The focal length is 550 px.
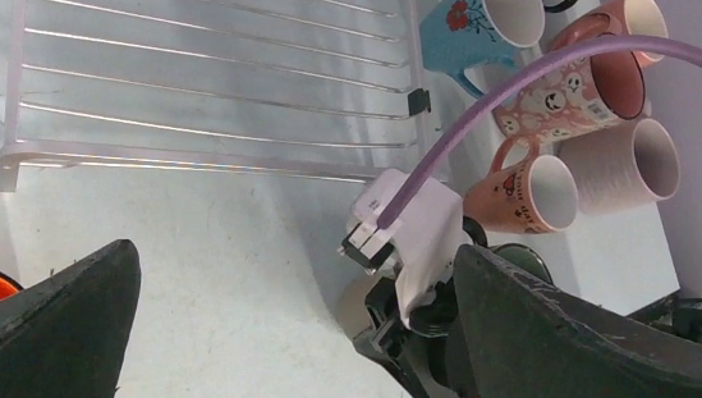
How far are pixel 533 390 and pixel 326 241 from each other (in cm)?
36.5

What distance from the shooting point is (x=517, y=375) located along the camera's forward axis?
109mm

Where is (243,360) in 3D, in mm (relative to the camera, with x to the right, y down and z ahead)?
(-81, 120, 404)

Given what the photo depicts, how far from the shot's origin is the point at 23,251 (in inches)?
13.03

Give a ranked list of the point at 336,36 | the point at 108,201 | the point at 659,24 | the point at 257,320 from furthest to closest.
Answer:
1. the point at 659,24
2. the point at 336,36
3. the point at 257,320
4. the point at 108,201

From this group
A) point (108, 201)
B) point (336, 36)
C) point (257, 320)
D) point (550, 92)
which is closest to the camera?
point (108, 201)

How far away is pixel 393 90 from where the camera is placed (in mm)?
532

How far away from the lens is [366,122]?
20.12 inches

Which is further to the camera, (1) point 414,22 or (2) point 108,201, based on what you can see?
(1) point 414,22

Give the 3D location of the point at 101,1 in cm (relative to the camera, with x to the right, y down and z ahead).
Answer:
(-18.4, -14.5, 38.7)

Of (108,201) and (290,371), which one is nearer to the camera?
(108,201)

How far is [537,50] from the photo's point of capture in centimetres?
68.4

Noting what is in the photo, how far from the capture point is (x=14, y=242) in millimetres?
329

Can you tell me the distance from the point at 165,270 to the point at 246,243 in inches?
2.60

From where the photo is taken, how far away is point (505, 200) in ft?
1.66

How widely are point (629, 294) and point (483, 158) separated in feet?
0.90

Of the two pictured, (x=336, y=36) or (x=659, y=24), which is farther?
(x=659, y=24)

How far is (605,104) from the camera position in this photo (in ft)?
1.71

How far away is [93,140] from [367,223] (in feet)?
0.70

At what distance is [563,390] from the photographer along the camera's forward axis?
91mm

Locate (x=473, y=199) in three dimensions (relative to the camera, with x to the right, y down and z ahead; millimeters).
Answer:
(118, 0, 550)

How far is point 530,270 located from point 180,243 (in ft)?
0.92

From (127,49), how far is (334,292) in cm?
25.1
